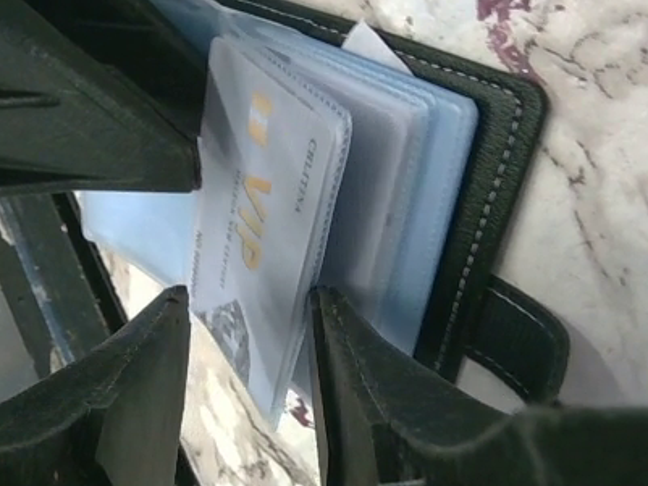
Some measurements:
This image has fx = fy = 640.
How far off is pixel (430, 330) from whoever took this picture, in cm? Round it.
14cm
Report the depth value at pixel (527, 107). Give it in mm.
116mm
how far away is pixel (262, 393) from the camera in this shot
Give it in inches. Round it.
7in
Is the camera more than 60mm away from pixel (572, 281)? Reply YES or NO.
YES
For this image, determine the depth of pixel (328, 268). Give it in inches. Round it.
6in
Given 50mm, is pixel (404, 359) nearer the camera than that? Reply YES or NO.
NO
